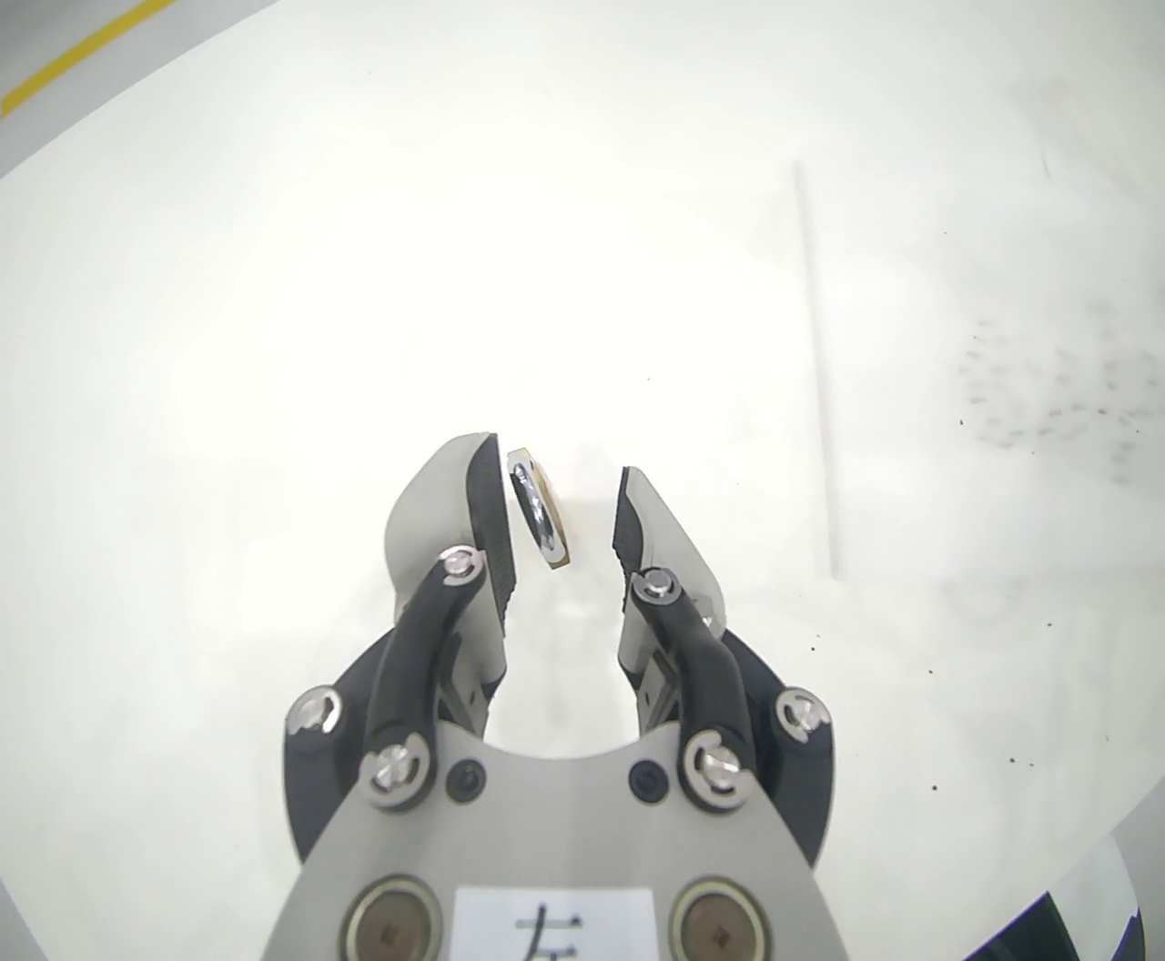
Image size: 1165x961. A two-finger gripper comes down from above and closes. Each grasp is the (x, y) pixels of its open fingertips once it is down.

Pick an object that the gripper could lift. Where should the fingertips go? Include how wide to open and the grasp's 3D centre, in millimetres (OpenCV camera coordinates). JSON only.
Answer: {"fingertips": [[500, 523], [576, 492]], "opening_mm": 33, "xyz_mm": [-11, 11, 178]}

